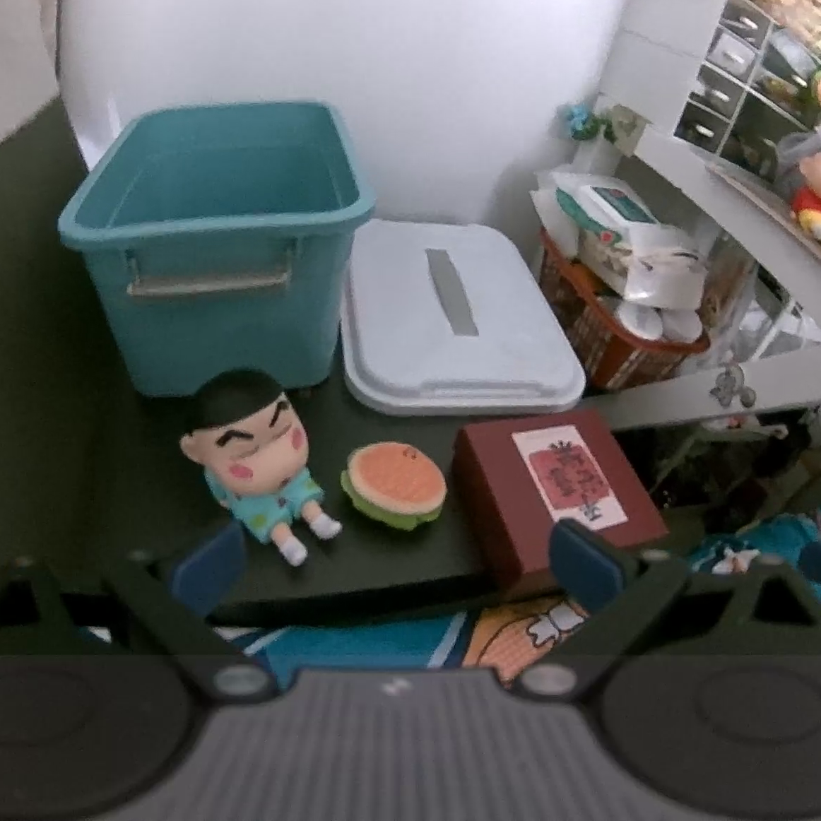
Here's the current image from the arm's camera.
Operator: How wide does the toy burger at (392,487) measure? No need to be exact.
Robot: About 6 centimeters.
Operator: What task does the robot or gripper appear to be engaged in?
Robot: Placing items into a bin
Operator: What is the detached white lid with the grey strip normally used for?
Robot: It is normally used to cover a storage container.
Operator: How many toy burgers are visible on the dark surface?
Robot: One toy burger
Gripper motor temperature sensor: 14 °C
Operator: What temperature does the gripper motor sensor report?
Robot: 14 °C
